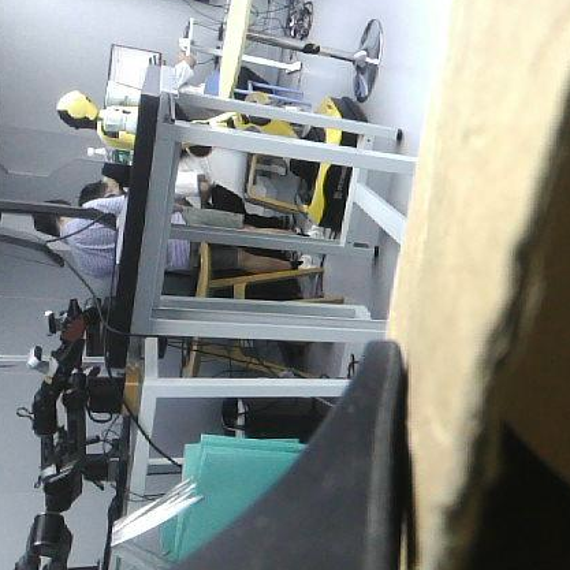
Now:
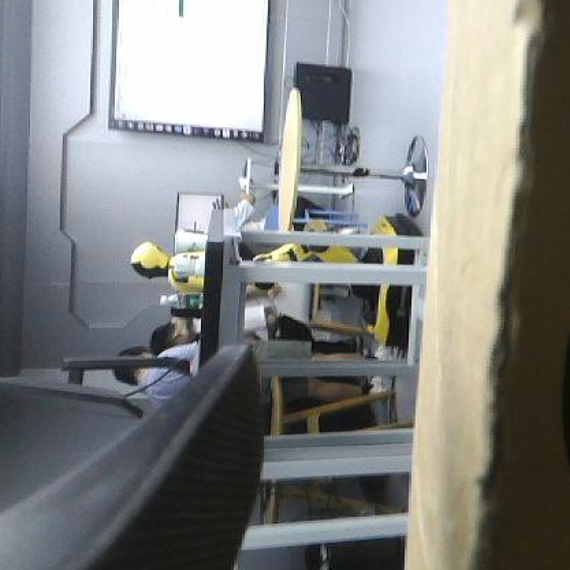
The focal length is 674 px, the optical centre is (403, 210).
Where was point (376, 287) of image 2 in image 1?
[316, 166]
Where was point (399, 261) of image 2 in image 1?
[342, 143]
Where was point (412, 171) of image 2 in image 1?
[364, 55]
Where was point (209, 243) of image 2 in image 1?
[144, 97]
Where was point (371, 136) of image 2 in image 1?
[325, 12]
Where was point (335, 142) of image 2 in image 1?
[286, 15]
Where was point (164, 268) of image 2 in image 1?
[93, 120]
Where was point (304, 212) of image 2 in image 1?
[246, 83]
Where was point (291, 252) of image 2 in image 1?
[230, 120]
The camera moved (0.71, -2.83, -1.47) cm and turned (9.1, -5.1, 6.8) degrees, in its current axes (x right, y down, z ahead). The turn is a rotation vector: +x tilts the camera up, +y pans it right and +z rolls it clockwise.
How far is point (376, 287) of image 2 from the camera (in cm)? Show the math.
In image 1: (316, 166)
Lens distortion: small
Without the rotation = (316, 166) rotated by (-9.1, 5.1, -6.8) degrees = (378, 280)
Parallax in y = 280 − 287 = -7 px, too small to triangulate
Estimated depth ≈ 372.8 cm
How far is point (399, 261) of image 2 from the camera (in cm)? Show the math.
In image 1: (342, 143)
Lens distortion: small
Without the rotation = (342, 143) rotated by (-9.1, 5.1, -6.8) degrees = (401, 254)
Parallax in y = 254 − 261 = -7 px, too small to triangulate
Estimated depth ≈ 338.1 cm
